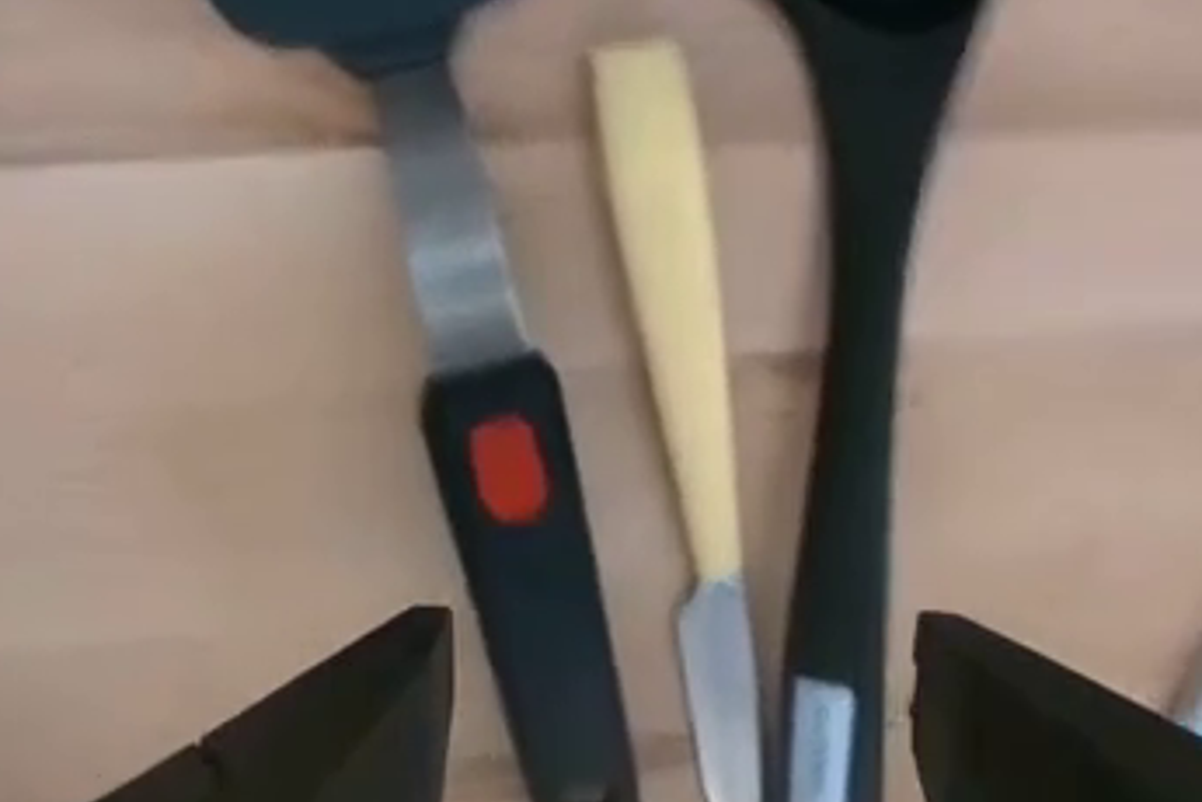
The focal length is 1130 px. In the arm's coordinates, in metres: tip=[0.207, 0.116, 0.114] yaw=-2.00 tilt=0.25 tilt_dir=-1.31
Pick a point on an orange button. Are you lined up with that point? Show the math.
Orange button: pixel (506, 444)
Spot straight below the gripper: (544, 456)
Error right in the picture ≈ -0.007 m
Error up in the picture ≈ 0.002 m
Picture right, in the arm's axes = (cos(yaw), sin(yaw)) = (cos(-2.00), sin(-2.00)) = (-0.416, -0.909)
Picture up, in the arm's axes = (-sin(yaw), cos(yaw)) = (0.909, -0.416)
Move = error right × picture right + error up × picture up = -0.007 × (-0.416, -0.909) + 0.002 × (0.909, -0.416) = (0.005, 0.006) m
Goal = tip + move = (0.207, 0.116) + (0.005, 0.006) = (0.212, 0.122) m
Length of the move = √(0.005² + 0.006²) = 0.008 m
Lined up (within 0.02 m)? 0.008 < 0.02, so yes
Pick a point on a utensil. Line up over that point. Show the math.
Utensil: pixel (646, 102)
Spot straight below the gripper: (544, 456)
Error right in the picture ≈ 0.022 m
Error up in the picture ≈ 0.064 m
Picture right, in the arm's axes = (cos(yaw), sin(yaw)) = (cos(-2.00), sin(-2.00)) = (-0.416, -0.909)
Picture up, in the arm's axes = (-sin(yaw), cos(yaw)) = (0.909, -0.416)
Move = error right × picture right + error up × picture up = 0.022 × (-0.416, -0.909) + 0.064 × (0.909, -0.416) = (0.049, -0.047) m
Goal = tip + move = (0.207, 0.116) + (0.049, -0.047) = (0.256, 0.069) m
Length of the move = √(0.049² + (-0.047)²) = 0.068 m
Lined up before the move (within 0.02 m)? 0.068 ≥ 0.02, so no
